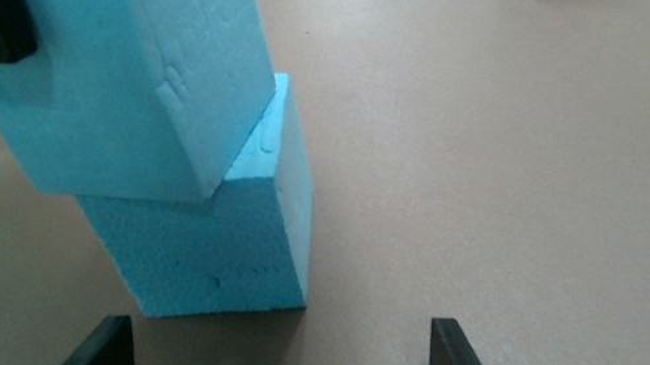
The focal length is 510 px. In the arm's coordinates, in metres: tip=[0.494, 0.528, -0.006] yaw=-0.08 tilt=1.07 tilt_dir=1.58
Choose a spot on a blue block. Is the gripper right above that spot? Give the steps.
Blue block: at (140, 97)
Where the gripper would land: (290, 341)
Offset right in the picture: about -0.016 m
Offset up in the picture: about 0.005 m
Picture right, in the arm's axes = (cos(yaw), sin(yaw)) = (cos(-0.08), sin(-0.08)) = (0.997, -0.080)
Picture up, in the arm's axes = (-sin(yaw), cos(yaw)) = (0.080, 0.997)
Move = offset right * picture right + offset up * picture up = -0.016 * (0.997, -0.080) + 0.005 * (0.080, 0.997) = (-0.016, 0.006) m
New position = tip + move = (0.494, 0.528) + (-0.016, 0.006) = (0.478, 0.534) m
Length of the move = sqrt((-0.016)^2 + 0.006^2) = 0.017 m
Lined up (within 0.02 m)? 0.017 < 0.02, so yes
